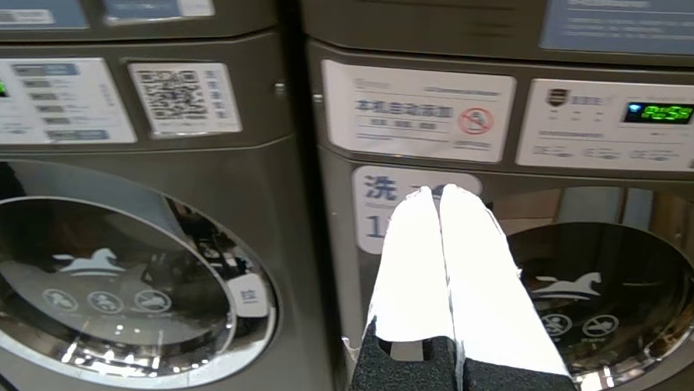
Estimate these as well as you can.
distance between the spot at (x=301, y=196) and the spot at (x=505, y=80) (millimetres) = 325
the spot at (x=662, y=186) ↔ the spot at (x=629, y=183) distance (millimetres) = 39
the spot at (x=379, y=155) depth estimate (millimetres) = 578
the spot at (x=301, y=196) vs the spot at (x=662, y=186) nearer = spot at (x=662, y=186)
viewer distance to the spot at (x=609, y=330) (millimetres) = 767
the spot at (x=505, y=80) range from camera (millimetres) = 488
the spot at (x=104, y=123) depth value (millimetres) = 600
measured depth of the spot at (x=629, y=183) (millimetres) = 550
